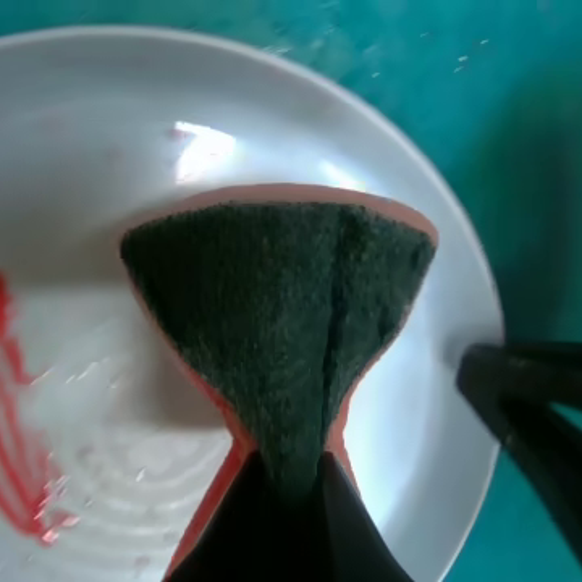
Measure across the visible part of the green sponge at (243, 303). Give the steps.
Real span ≈ 5.2 cm
Edges: (123, 237), (364, 369)
Apparent span = √((364 - 123)² + (369 - 237)²) = 275 px
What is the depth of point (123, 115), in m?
0.122
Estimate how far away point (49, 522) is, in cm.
14.0
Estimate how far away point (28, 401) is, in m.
0.131
